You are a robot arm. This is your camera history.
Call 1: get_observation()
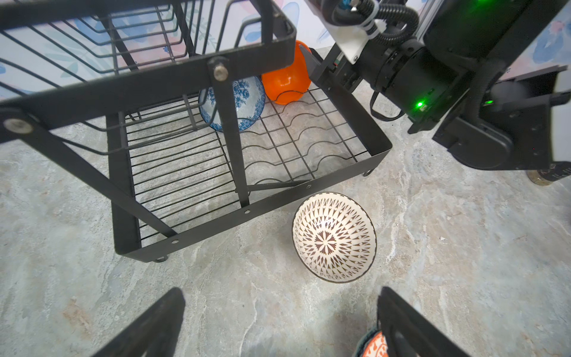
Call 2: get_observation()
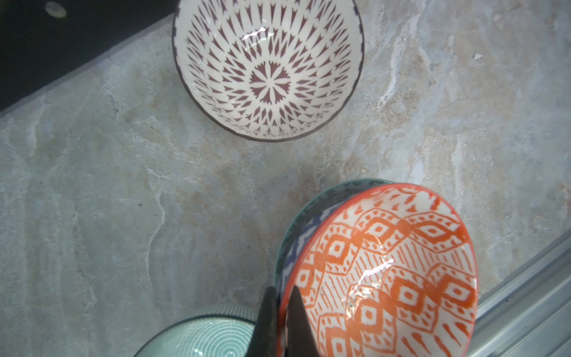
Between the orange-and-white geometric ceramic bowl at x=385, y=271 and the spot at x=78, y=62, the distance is 0.259 meters.
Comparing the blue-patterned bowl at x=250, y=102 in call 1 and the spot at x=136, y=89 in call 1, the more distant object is the blue-patterned bowl at x=250, y=102 in call 1.
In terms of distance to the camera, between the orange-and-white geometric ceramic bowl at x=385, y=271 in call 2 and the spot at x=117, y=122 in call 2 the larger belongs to the spot at x=117, y=122 in call 2.
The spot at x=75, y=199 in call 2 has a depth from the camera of 0.164 meters.
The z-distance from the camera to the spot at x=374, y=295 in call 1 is 0.290 meters.
